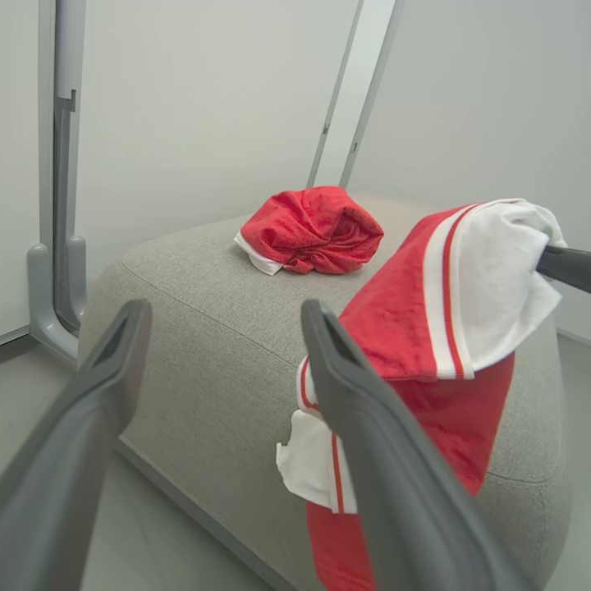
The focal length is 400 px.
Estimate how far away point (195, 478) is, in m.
0.448
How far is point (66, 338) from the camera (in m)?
0.750
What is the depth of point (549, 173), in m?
1.170
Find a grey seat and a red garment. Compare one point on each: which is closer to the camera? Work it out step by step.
Grey seat: at (226, 351), depth: about 40.1 cm
Red garment: at (310, 231), depth: about 47.5 cm
Depths: 40.1 < 47.5
Closer to the camera: grey seat
